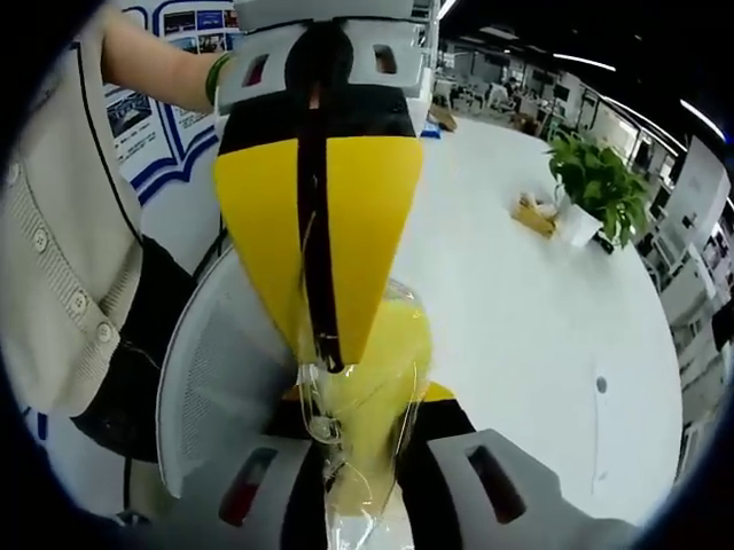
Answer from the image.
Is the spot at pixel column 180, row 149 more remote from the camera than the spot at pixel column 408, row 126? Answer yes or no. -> yes
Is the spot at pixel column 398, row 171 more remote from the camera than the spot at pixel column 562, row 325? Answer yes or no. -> no
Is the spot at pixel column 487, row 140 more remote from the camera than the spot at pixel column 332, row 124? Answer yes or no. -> yes
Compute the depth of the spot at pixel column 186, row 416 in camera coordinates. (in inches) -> That's 7.4 inches.
